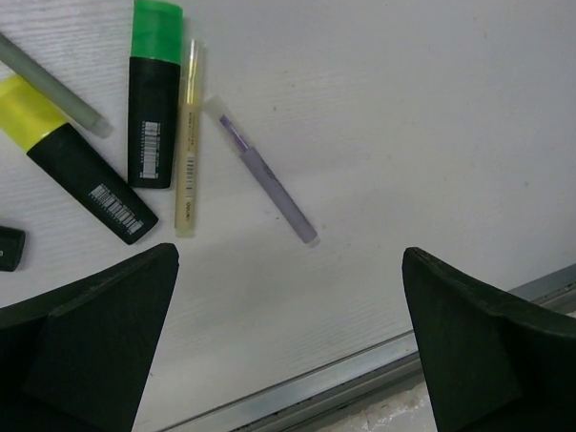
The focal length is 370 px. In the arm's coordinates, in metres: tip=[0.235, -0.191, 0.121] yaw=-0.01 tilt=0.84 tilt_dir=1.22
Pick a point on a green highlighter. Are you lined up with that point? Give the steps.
Green highlighter: at (155, 58)
Going straight down, the gripper lands at: (237, 220)
Offset right in the picture ~ -0.049 m
Offset up in the picture ~ 0.094 m
Picture right, in the arm's axes = (cos(yaw), sin(yaw)) = (cos(-0.01), sin(-0.01)) = (1.000, -0.010)
Picture up, in the arm's axes = (-sin(yaw), cos(yaw)) = (0.010, 1.000)
Move = offset right * picture right + offset up * picture up = -0.049 * (1.000, -0.010) + 0.094 * (0.010, 1.000) = (-0.048, 0.094) m
Goal = tip + move = (0.235, -0.191) + (-0.048, 0.094) = (0.187, -0.097) m
Length of the move = sqrt((-0.048)**2 + 0.094**2) = 0.106 m
Lined up (within 0.02 m)? 0.106 >= 0.02, so no
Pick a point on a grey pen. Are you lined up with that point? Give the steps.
Grey pen: at (215, 108)
Going straight down, the gripper lands at: (237, 220)
Offset right in the picture ~ -0.015 m
Offset up in the picture ~ 0.071 m
Picture right, in the arm's axes = (cos(yaw), sin(yaw)) = (cos(-0.01), sin(-0.01)) = (1.000, -0.010)
Picture up, in the arm's axes = (-sin(yaw), cos(yaw)) = (0.010, 1.000)
Move = offset right * picture right + offset up * picture up = -0.015 * (1.000, -0.010) + 0.071 * (0.010, 1.000) = (-0.014, 0.071) m
Goal = tip + move = (0.235, -0.191) + (-0.014, 0.071) = (0.221, -0.120) m
Length of the move = sqrt((-0.014)**2 + 0.071**2) = 0.072 m
Lined up (within 0.02 m)? 0.072 >= 0.02, so no
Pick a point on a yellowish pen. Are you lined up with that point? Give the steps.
Yellowish pen: at (194, 66)
Going straight down, the gripper lands at: (237, 220)
Offset right in the picture ~ -0.027 m
Offset up in the picture ~ 0.095 m
Picture right, in the arm's axes = (cos(yaw), sin(yaw)) = (cos(-0.01), sin(-0.01)) = (1.000, -0.010)
Picture up, in the arm's axes = (-sin(yaw), cos(yaw)) = (0.010, 1.000)
Move = offset right * picture right + offset up * picture up = -0.027 * (1.000, -0.010) + 0.095 * (0.010, 1.000) = (-0.026, 0.095) m
Goal = tip + move = (0.235, -0.191) + (-0.026, 0.095) = (0.209, -0.096) m
Length of the move = sqrt((-0.026)**2 + 0.095**2) = 0.098 m
Lined up (within 0.02 m)? 0.098 >= 0.02, so no
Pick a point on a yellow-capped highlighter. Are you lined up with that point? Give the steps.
Yellow-capped highlighter: at (30, 120)
Going straight down, the gripper lands at: (237, 220)
Offset right in the picture ~ -0.111 m
Offset up in the picture ~ 0.058 m
Picture right, in the arm's axes = (cos(yaw), sin(yaw)) = (cos(-0.01), sin(-0.01)) = (1.000, -0.010)
Picture up, in the arm's axes = (-sin(yaw), cos(yaw)) = (0.010, 1.000)
Move = offset right * picture right + offset up * picture up = -0.111 * (1.000, -0.010) + 0.058 * (0.010, 1.000) = (-0.110, 0.059) m
Goal = tip + move = (0.235, -0.191) + (-0.110, 0.059) = (0.125, -0.132) m
Length of the move = sqrt((-0.110)**2 + 0.059**2) = 0.125 m
Lined up (within 0.02 m)? 0.125 >= 0.02, so no
